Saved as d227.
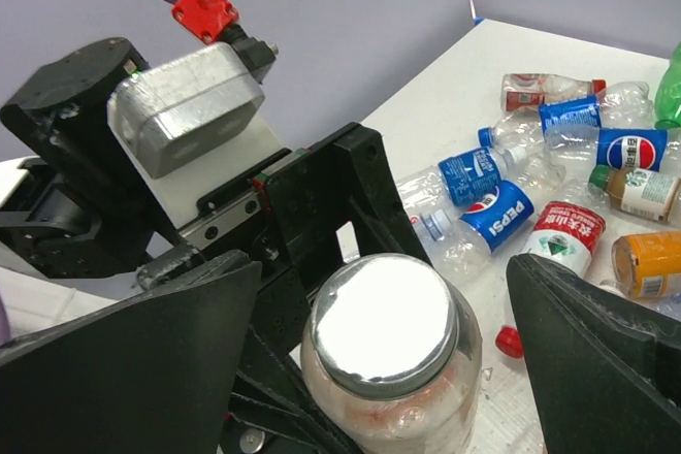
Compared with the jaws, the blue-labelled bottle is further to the right in the image.
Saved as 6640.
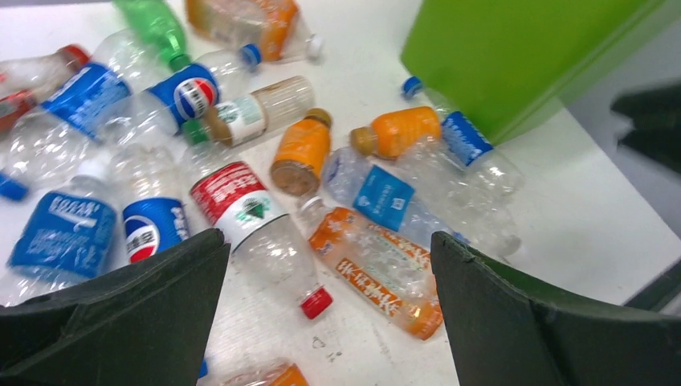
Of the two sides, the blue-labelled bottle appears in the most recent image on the left.
